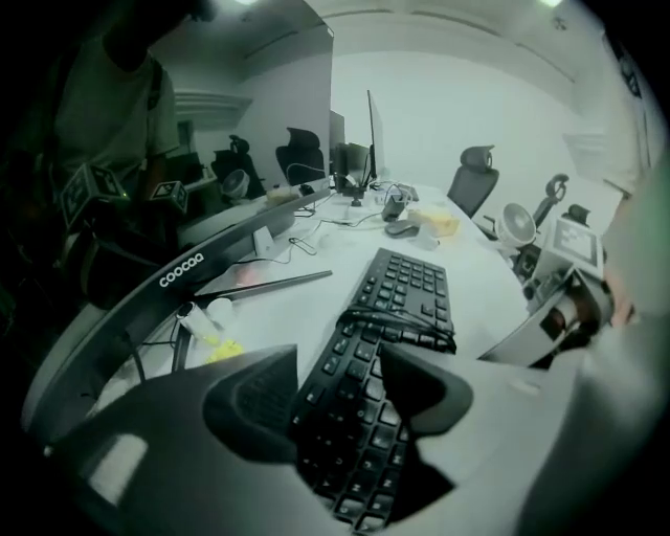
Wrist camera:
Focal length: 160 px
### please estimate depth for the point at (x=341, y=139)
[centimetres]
Roughly 85.8 cm

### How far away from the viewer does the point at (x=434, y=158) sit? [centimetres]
Roughly 143.9 cm

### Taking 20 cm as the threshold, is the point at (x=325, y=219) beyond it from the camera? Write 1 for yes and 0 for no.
1

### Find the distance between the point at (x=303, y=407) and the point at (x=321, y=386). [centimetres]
Roughly 2.2 cm

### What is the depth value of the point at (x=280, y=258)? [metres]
Roughly 0.303 m

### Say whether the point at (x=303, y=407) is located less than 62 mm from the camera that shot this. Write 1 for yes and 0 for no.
0

